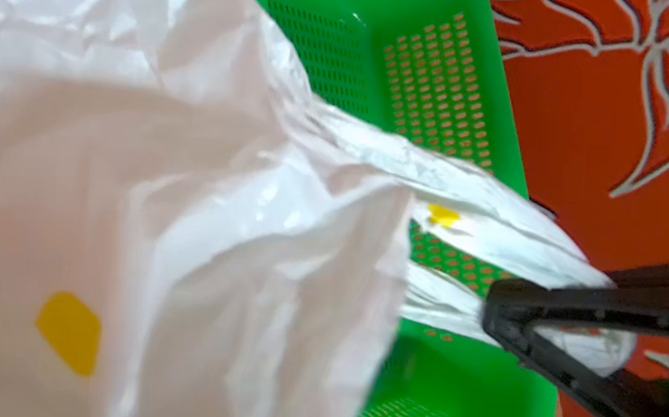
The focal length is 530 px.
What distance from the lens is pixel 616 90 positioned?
27.44 inches

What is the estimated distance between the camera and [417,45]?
49.4 centimetres

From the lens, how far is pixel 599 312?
200 mm

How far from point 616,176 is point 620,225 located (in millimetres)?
50

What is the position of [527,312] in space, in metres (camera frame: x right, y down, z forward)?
(0.060, 0.032, 0.206)

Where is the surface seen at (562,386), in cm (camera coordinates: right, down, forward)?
(7.1, 5.5, 21.1)

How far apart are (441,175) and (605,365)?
3.24 inches

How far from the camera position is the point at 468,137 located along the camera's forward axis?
1.542 ft

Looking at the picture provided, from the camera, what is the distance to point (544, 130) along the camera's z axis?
0.744 m

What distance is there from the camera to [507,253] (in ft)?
0.650

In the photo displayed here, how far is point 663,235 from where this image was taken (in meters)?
0.674

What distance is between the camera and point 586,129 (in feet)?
2.347

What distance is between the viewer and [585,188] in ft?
2.355

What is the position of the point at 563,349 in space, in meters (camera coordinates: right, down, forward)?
(0.072, 0.044, 0.210)
